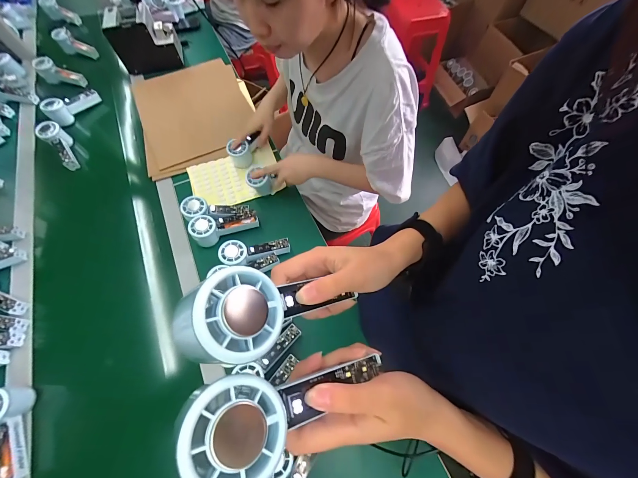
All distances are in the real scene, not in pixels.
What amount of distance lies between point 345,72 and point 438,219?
1.068 ft

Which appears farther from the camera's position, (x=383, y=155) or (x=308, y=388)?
(x=383, y=155)

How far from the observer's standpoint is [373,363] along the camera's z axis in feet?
0.741

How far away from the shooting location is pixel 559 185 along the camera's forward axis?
0.641 feet

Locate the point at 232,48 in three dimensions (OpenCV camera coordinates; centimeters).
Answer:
(-40.8, -90.3, 127.5)

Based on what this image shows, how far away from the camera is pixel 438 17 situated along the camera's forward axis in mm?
1571

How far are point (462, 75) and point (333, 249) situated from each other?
221.7 cm

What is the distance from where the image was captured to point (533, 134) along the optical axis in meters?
0.212

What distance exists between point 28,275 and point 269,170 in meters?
0.594

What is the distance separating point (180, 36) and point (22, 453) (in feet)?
3.879

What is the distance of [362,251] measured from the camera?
0.269 meters

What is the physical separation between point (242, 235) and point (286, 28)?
419 millimetres

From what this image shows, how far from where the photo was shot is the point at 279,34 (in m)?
0.387

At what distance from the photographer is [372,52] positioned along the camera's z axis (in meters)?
0.467

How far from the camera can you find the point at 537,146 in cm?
21.5

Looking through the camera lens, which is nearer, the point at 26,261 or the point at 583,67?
the point at 583,67

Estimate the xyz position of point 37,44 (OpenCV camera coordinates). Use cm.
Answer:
(-109.8, -76.1, 105.3)

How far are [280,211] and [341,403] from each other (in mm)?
560

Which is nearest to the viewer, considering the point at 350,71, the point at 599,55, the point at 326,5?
the point at 599,55

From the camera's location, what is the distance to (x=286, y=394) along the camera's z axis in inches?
7.22

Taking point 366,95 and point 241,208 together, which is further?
point 241,208

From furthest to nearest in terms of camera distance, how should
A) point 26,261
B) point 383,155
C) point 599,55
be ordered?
point 26,261 → point 383,155 → point 599,55

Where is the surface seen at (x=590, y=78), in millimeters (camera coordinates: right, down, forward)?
(183, -108, 181)
